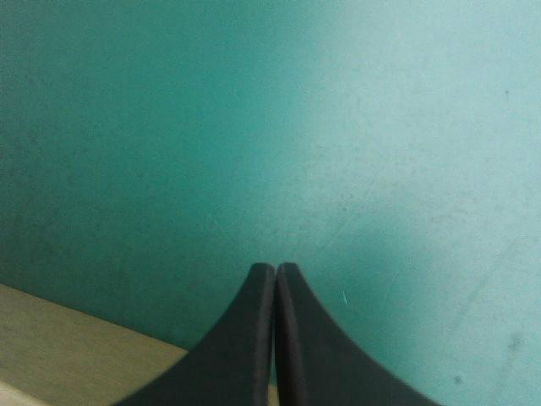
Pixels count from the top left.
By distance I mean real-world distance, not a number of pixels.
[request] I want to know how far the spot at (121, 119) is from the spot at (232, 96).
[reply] roughly 88mm
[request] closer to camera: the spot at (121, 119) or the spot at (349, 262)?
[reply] the spot at (349, 262)
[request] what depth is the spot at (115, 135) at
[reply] roughly 316mm
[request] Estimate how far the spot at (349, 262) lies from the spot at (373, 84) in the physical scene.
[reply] roughly 117mm
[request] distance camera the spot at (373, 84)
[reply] roughly 274mm
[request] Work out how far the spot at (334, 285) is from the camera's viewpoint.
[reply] roughly 264mm
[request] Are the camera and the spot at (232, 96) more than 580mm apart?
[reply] nope
